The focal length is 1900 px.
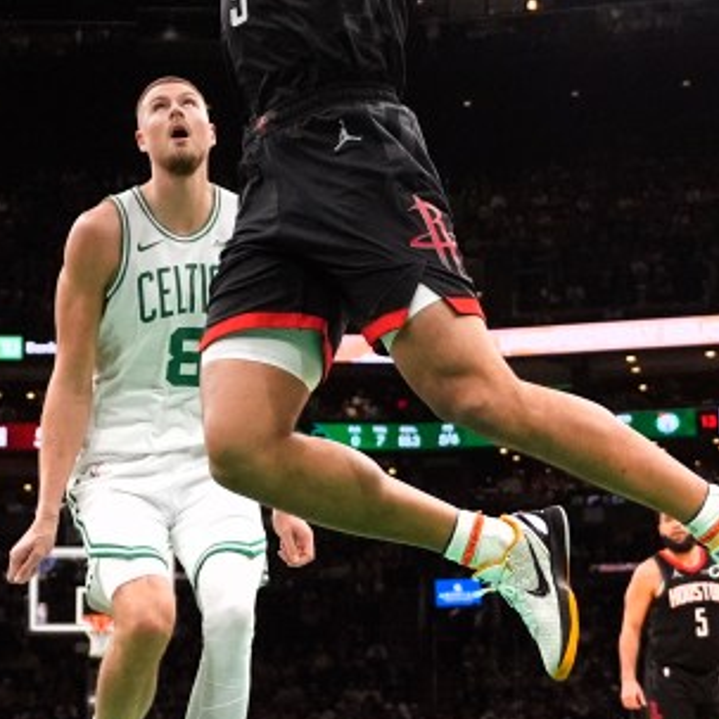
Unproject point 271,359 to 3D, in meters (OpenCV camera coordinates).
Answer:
(-0.22, 0.00, 4.75)

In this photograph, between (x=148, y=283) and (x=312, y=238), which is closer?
(x=312, y=238)

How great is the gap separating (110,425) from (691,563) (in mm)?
6412

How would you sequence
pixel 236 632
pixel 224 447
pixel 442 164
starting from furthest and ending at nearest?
pixel 442 164 → pixel 236 632 → pixel 224 447

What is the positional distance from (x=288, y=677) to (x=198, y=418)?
2671cm

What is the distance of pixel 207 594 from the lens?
249 inches

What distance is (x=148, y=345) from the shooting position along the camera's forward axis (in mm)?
6822

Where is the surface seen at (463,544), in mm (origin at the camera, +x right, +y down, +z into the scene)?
(272, 483, 5009)

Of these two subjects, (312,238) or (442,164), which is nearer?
(312,238)

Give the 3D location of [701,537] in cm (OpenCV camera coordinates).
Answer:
(88, 46, 494)

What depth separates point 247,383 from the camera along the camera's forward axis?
4.70 metres

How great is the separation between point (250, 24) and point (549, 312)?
28.2 m

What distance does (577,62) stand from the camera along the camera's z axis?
34873 millimetres

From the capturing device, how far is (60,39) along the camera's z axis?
34.4 meters

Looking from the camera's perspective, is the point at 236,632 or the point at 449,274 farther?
the point at 236,632

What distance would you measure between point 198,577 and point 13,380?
27795 mm

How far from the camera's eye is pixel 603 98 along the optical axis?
35926mm

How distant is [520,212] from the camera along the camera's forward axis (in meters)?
35.1

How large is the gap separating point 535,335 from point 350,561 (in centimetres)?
603

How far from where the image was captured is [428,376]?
4.64 meters

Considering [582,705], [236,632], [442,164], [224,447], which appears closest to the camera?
[224,447]

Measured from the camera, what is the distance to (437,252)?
15.5 feet

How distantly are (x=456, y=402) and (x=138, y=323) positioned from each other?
2.44 meters
